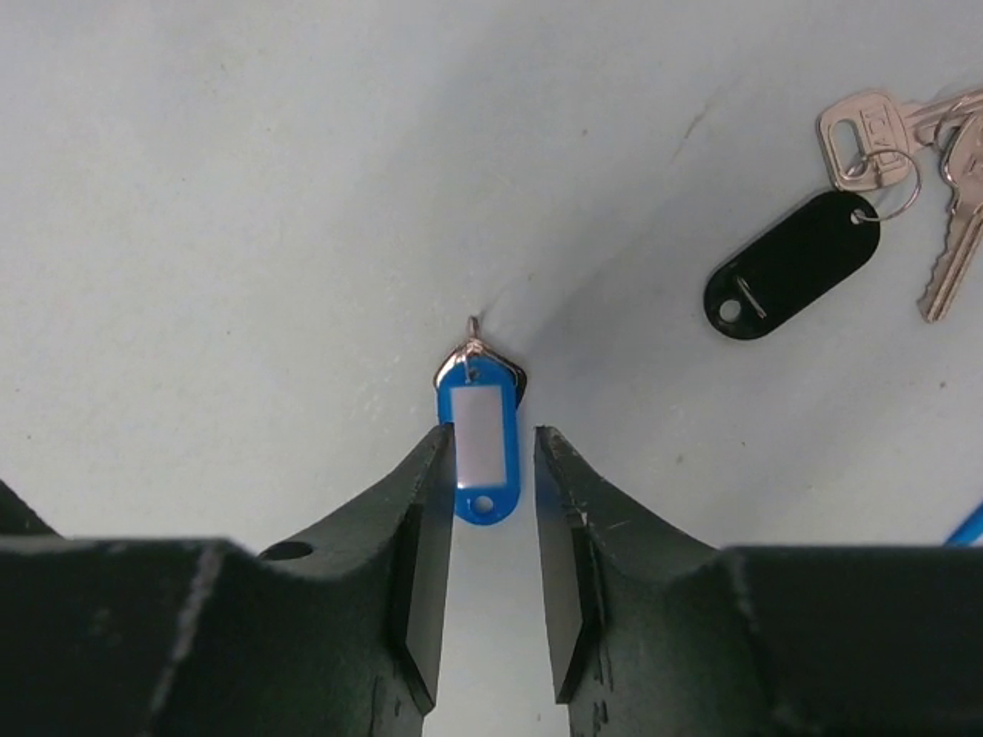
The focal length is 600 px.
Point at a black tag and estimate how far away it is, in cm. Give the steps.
Pixel: (817, 246)
Edges: (713, 323), (871, 207)
Apparent size = √((871 − 713)² + (323 − 207)²) = 196 px
Real size ≈ 4.8 cm
Distance = focal length × real size ÷ apparent size = 600 × 4.8 ÷ 196 = 14.7 cm
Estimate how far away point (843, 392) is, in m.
0.160
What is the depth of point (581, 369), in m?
0.167
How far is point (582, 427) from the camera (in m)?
0.169
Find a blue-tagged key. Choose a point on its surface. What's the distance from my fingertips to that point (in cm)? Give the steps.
Where the fingertips would meet: at (493, 441), depth ≈ 14.9 cm
Blue-tagged key: at (479, 384), depth ≈ 16.8 cm
Forward = object depth − fingertip depth = 16.8 − 14.9 = 1.9 cm
Right of the fingertips ≈ -0.4 cm
Down from the fingertips ≈ -1.4 cm
Total distance = √(forward² + right² + down²) = √(1.9² + (-0.4)² + (-1.4)²) = 2.4 cm
